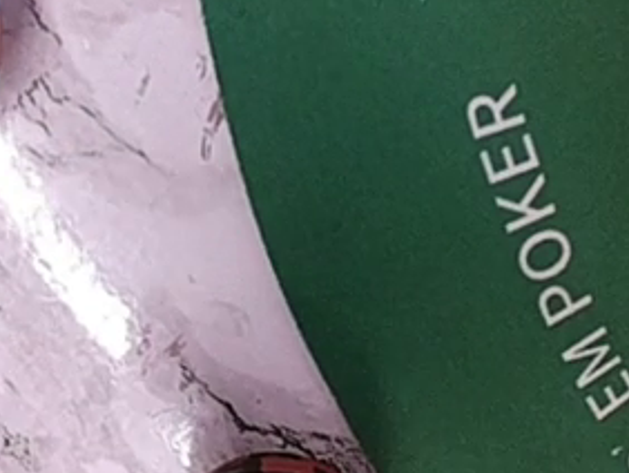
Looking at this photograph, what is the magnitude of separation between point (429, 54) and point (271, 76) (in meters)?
0.029

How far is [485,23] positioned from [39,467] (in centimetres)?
12.7

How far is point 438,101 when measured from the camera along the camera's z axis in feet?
0.453

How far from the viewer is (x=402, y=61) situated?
0.137m

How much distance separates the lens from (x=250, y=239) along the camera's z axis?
0.471 feet

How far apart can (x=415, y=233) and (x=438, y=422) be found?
0.039 metres

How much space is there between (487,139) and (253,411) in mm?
69

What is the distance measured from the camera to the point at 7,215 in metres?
0.142

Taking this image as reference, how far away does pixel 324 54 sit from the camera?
0.136 meters

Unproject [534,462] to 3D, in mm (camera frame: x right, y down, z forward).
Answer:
(46, 47, 151)

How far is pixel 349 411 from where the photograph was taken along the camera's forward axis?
148mm

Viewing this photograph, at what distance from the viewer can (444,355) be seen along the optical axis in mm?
146

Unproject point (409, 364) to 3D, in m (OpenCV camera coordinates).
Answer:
(0.018, 0.025, 0.147)

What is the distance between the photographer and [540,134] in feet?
0.458

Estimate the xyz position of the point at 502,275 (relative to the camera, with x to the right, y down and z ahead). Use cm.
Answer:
(3.6, 0.8, 14.4)

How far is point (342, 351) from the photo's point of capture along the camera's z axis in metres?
0.146

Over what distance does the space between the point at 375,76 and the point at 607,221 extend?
0.175ft

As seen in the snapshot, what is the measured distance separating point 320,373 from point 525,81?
68 mm
